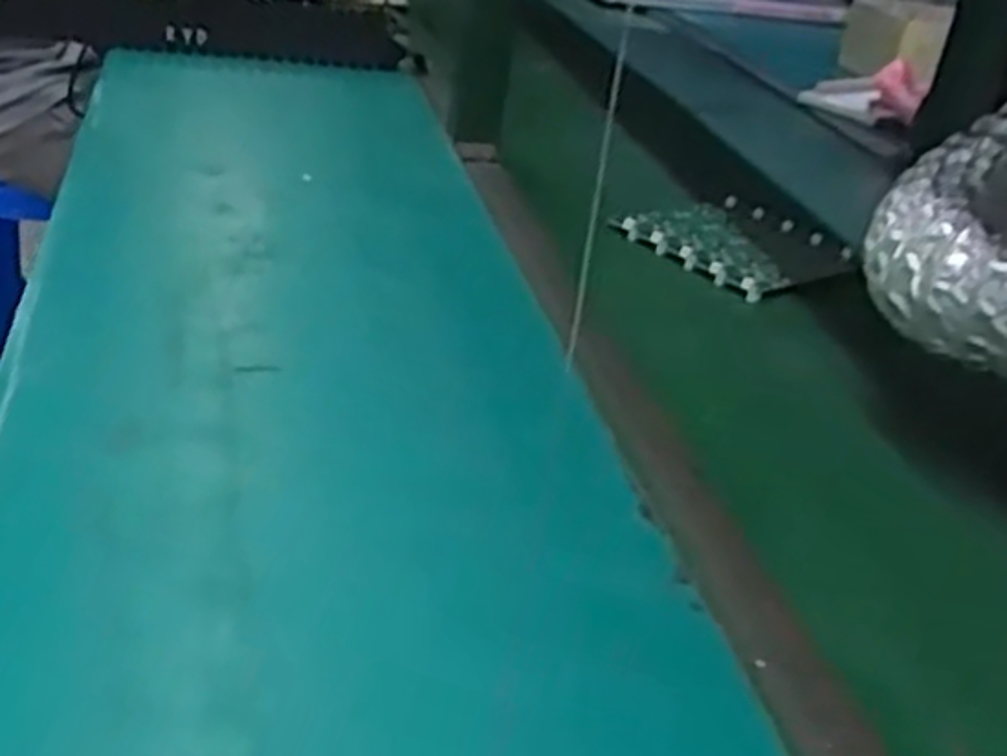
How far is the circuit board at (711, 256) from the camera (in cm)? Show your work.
Edge pixels: (644, 211), (790, 286)
True size ≈ 11.9 cm
Size in the image = √((790 − 644)² + (286 − 211)²) = 164 px
Focal length ≈ 1180 px
Distance = focal length × true size / size in the image = 1180 × 11.9 / 164 = 85.6 cm
